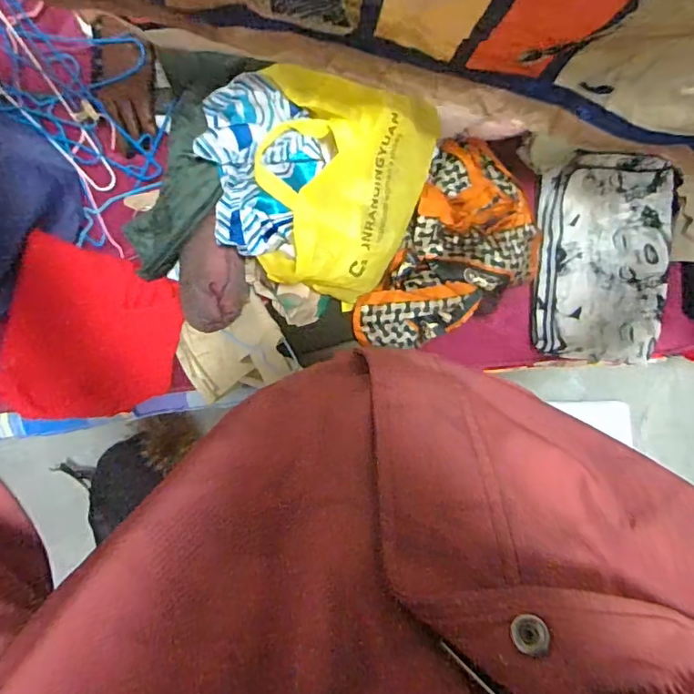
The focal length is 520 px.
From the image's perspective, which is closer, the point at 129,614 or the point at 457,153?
the point at 129,614

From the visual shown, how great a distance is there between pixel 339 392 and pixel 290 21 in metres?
0.471

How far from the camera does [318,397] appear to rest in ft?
0.878

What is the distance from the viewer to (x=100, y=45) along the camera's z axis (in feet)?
2.900

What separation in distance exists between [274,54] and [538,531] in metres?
0.592

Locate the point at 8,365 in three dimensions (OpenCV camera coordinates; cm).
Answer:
(-56.7, 3.1, 86.4)

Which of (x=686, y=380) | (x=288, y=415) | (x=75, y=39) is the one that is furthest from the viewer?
(x=686, y=380)

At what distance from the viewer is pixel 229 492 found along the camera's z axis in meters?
0.208

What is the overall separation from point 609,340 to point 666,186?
0.297m

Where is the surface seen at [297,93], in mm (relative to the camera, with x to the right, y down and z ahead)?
(-68, -349, 708)

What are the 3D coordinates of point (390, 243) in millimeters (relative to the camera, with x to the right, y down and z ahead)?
(64, -152, 760)

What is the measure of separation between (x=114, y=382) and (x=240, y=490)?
0.766m

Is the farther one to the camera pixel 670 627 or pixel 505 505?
pixel 505 505

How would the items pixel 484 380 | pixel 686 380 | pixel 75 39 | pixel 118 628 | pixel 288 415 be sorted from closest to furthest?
pixel 118 628 → pixel 288 415 → pixel 484 380 → pixel 75 39 → pixel 686 380

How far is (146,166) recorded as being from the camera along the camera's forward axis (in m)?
0.905

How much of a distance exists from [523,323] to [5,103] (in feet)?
3.220

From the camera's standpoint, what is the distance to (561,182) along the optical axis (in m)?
0.918

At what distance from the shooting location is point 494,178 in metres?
0.855

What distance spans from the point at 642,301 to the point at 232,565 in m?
0.934

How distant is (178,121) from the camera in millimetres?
819

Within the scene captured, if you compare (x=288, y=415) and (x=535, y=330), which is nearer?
(x=288, y=415)

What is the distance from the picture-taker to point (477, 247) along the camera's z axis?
82.5 centimetres

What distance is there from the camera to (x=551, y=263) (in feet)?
3.021
